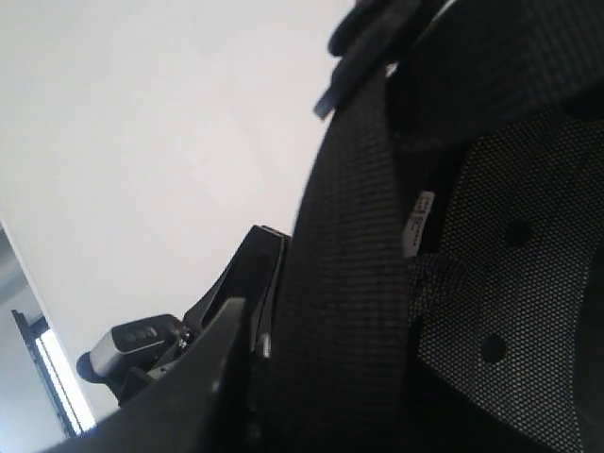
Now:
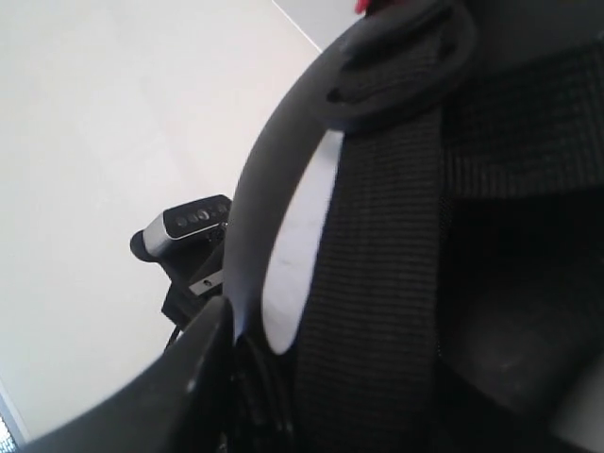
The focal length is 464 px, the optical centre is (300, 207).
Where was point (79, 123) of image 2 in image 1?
[163, 147]
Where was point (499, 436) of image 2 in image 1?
on the gripper
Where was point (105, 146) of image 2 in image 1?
[187, 170]
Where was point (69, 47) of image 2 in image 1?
[151, 71]
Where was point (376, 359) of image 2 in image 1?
on the gripper
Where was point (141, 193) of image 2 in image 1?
[223, 218]
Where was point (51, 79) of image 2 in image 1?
[135, 105]
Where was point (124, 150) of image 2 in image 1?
[205, 173]
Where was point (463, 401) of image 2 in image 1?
on the gripper
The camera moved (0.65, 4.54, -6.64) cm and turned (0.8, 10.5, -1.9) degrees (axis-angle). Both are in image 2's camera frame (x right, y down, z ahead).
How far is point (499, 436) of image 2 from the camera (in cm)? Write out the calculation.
In image 1: it moves with the camera, so can't triangulate
Estimated depth: about 6.3 cm
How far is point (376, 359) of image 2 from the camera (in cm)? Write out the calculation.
In image 1: it moves with the camera, so can't triangulate
Estimated depth: about 7.0 cm
